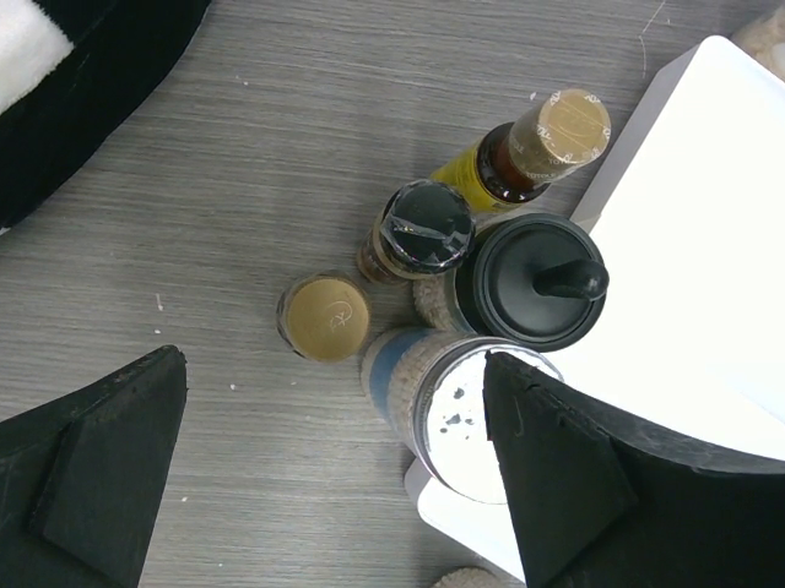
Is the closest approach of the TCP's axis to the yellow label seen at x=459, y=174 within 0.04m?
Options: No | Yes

No

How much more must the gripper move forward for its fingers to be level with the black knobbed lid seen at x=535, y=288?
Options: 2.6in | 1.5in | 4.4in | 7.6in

2.6in

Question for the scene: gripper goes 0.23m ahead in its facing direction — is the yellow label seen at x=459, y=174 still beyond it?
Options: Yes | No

No

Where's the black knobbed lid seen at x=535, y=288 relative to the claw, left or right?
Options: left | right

right

